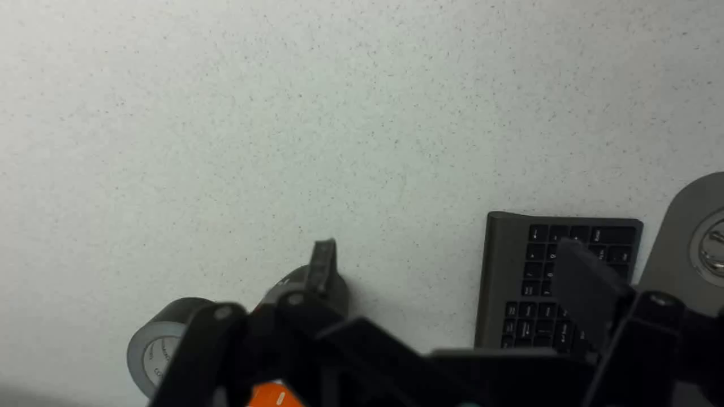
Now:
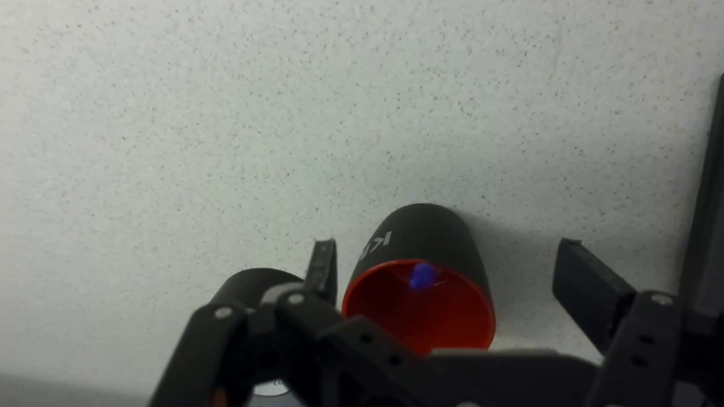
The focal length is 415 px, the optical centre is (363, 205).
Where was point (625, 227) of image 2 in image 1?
[444, 298]
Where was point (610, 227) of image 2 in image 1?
[435, 297]
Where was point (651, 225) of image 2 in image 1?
[459, 298]
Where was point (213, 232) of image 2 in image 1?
[167, 265]
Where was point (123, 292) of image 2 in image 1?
[80, 304]
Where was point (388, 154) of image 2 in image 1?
[299, 228]
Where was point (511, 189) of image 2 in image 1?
[375, 262]
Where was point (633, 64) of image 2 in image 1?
[444, 198]
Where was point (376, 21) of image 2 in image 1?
[301, 147]
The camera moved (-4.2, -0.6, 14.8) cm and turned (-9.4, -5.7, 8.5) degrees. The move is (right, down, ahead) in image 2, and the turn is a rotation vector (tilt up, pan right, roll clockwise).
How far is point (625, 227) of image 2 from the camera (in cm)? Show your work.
Same point in image 1: (444, 298)
Lens distortion: small
Corrected for the turn = (444, 298) rotated by (9.4, 5.7, -8.5) degrees = (494, 214)
Shift in x = 494 - 625 = -131 px
Pixels from centre = 494 - 363 = 131 px
Depth = (focal length · move right - pixels from centre · move ahead) / shift = (415 · (-4.2) - 131 · 14.8) / (-131) = (-1743 - 1938.8) / (-131) = -3681.8 / (-131) = 28.1 cm
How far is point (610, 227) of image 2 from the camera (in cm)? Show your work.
Same point in image 1: (435, 297)
Lens distortion: small
Corrected for the turn = (435, 297) rotated by (9.4, 5.7, -8.5) degrees = (484, 214)
Shift in x = 484 - 610 = -126 px
Pixels from centre = 484 - 363 = 121 px
Depth = (focal length · move right - pixels from centre · move ahead) / shift = (415 · (-4.2) - 121 · 14.8) / (-126) = (-1743 - 1790.8) / (-126) = -3533.8 / (-126) = 28.0 cm
